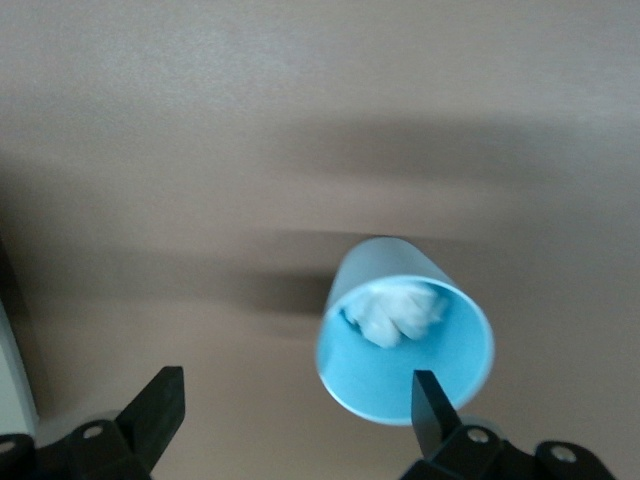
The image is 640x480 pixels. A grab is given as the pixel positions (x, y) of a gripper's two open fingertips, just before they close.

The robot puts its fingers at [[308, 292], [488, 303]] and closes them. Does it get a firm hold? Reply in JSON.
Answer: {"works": true}

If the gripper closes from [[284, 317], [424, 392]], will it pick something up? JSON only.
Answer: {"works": true}

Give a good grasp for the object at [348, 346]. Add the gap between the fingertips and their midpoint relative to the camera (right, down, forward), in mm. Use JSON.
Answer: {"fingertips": [[314, 302], [459, 266]], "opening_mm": 90, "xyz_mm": [38, 25, 237]}

